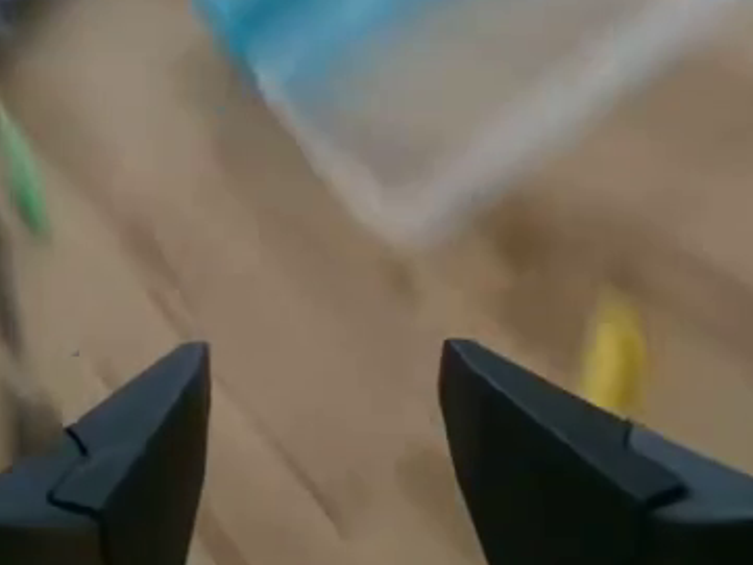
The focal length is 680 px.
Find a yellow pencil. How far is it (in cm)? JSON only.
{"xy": [614, 353], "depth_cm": 20.5}
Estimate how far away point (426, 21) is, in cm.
33.2
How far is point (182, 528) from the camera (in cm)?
8.6
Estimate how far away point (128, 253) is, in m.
0.358
